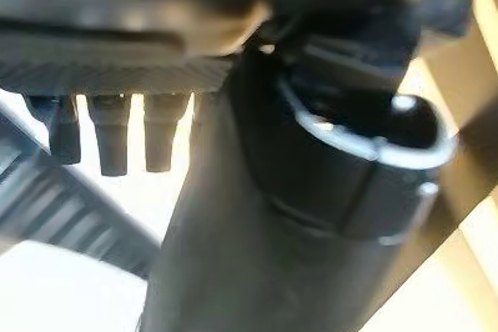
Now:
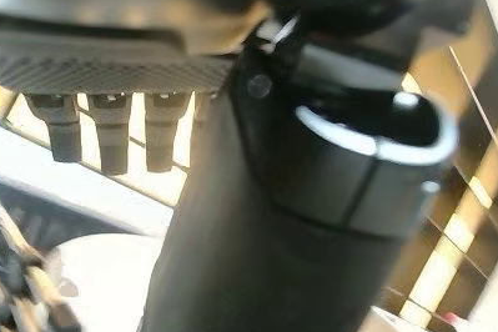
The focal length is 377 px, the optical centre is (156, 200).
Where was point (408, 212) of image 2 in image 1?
on the gripper
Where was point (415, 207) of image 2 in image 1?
on the gripper
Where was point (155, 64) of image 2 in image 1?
on the gripper
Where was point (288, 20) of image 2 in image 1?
on the gripper
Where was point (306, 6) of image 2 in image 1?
on the gripper
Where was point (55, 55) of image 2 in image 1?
on the gripper
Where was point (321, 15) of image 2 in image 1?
on the gripper
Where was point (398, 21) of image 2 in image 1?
on the gripper
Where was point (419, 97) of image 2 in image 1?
on the gripper
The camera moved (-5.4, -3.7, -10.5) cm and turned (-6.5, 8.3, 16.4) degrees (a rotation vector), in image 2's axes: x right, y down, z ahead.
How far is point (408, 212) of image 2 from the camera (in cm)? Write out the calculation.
Match in image 1: it moves with the camera, so can't triangulate
Depth by eye ~ 5.5 cm
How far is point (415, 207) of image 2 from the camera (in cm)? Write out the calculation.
Match in image 1: it moves with the camera, so can't triangulate
Depth by eye ~ 5.5 cm
